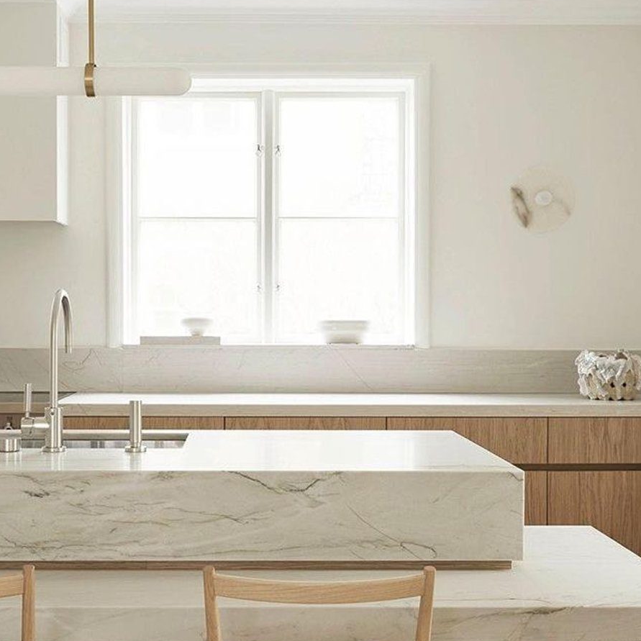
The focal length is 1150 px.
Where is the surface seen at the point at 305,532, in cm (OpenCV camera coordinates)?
(-3, 45, 242)

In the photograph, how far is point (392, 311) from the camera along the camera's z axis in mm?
5190

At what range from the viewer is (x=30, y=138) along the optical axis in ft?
15.3

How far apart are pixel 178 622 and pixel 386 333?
310 cm

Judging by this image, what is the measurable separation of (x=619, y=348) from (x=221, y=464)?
9.91ft

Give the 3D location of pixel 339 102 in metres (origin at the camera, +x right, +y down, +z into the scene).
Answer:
(0.09, -0.98, 5.19)

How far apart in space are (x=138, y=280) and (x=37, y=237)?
0.48 m

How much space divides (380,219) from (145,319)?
1.15m

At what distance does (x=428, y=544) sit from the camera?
2.44 metres

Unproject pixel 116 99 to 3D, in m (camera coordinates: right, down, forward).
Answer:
(-0.89, -0.96, 5.02)

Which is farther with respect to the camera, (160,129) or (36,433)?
(160,129)

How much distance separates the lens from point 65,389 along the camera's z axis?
500cm

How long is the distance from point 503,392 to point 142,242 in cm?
174

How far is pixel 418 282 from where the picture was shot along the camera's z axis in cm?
507

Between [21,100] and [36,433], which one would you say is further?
[21,100]

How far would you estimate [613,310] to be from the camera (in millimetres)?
5097

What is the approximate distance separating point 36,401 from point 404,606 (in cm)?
282

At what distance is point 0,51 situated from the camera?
4625mm

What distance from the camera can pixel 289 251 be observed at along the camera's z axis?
5163 millimetres

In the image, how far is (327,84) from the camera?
5.16m
